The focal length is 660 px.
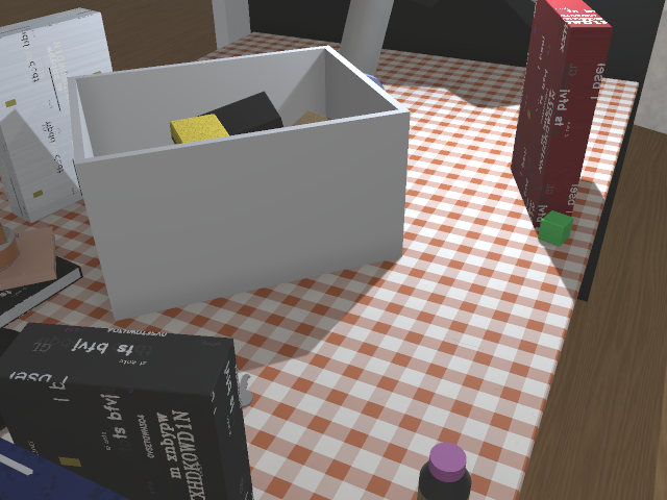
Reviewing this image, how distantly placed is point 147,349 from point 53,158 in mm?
650

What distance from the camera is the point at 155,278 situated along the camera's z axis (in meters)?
0.820

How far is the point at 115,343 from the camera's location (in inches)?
19.58

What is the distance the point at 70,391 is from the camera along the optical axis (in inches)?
18.42

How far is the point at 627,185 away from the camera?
2449 mm

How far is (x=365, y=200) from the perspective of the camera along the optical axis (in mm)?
869

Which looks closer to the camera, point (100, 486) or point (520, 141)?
point (100, 486)

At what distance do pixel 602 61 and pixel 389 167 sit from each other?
1.019 feet

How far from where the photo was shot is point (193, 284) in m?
0.844

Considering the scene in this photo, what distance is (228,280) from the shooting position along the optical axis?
860 millimetres

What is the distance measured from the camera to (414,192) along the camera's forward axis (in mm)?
1102

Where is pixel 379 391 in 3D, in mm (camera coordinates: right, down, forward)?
(51, 156, 726)

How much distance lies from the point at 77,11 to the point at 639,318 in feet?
5.183

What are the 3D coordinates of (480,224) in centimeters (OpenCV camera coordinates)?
(22.8, -3.9, 101.4)

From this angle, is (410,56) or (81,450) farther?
(410,56)

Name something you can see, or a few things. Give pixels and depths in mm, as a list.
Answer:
- box (44, 106): 985 mm
- block (556, 228): 949 mm
- bottle (445, 474): 530 mm

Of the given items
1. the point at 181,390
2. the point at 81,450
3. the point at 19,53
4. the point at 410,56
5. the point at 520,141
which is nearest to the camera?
the point at 181,390

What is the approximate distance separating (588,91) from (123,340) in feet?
2.255
